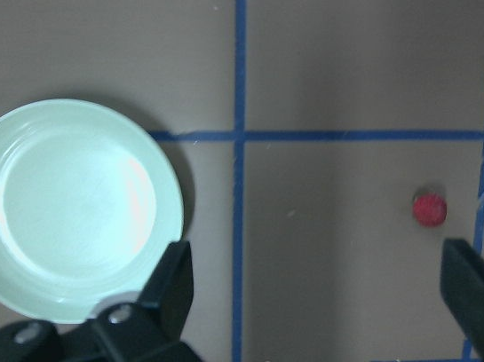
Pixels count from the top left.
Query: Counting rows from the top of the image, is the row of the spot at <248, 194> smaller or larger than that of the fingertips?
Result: smaller
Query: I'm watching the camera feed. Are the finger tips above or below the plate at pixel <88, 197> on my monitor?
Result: below
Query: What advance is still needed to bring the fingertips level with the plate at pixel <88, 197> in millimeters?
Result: 209
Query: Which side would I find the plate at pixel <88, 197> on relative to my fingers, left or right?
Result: left
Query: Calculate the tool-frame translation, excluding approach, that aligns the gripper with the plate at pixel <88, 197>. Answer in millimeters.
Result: left by 197 and down by 52
